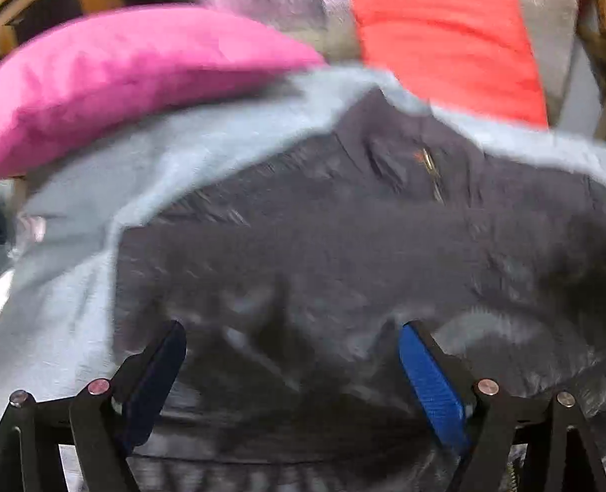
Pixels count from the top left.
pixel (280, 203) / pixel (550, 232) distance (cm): 21.5
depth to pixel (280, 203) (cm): 21.8
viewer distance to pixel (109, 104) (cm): 20.6
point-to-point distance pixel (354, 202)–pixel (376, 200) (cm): 1.6
